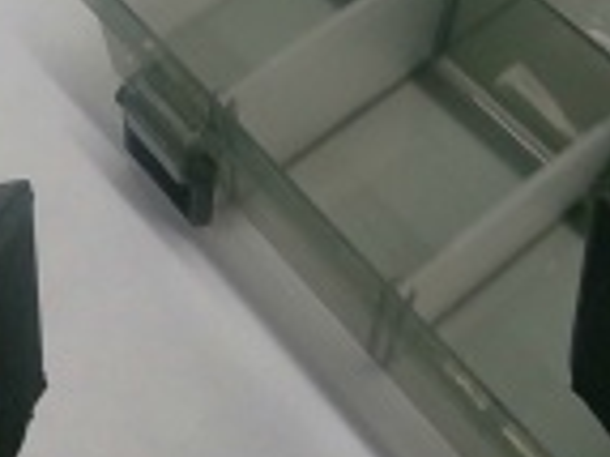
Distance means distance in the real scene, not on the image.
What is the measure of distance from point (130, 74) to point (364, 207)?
6.0 cm

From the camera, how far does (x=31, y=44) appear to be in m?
0.226

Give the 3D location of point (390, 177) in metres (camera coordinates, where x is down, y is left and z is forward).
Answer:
(-0.012, -0.019, 0.211)

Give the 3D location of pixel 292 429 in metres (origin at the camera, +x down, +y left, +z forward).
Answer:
(0.040, 0.003, 0.188)

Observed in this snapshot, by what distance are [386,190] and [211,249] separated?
0.041m

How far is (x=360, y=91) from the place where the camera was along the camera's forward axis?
0.212 meters

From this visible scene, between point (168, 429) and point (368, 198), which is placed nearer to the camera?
point (168, 429)

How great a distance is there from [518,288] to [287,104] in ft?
0.205

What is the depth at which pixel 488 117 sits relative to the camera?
0.219m

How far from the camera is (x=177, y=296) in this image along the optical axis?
0.654ft

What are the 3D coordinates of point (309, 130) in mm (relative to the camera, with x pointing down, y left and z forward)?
(-22, 0, 208)

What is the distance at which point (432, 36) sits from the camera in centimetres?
21.6

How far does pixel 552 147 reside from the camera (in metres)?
0.216

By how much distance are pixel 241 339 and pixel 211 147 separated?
4.2 centimetres

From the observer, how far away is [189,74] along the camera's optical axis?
173 millimetres

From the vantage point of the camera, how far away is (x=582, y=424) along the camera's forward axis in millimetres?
190

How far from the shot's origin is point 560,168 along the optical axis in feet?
0.551

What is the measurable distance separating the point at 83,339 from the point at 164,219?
0.032 m
